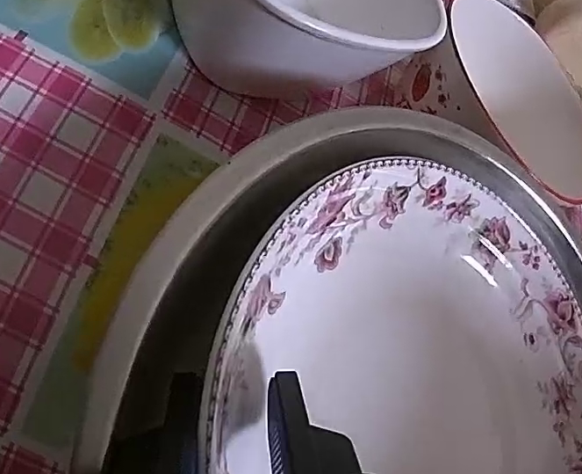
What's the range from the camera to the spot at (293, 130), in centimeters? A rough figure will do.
Close to 14 centimeters.

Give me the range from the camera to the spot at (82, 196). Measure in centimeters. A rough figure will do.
That's 17 centimeters.

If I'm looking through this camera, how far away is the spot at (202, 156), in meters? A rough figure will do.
0.20 meters from the camera.

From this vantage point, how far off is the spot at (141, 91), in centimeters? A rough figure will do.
Depth: 19 centimeters.

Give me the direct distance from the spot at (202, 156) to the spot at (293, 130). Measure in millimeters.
Roughly 66 millimeters.

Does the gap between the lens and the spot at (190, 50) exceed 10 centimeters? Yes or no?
yes

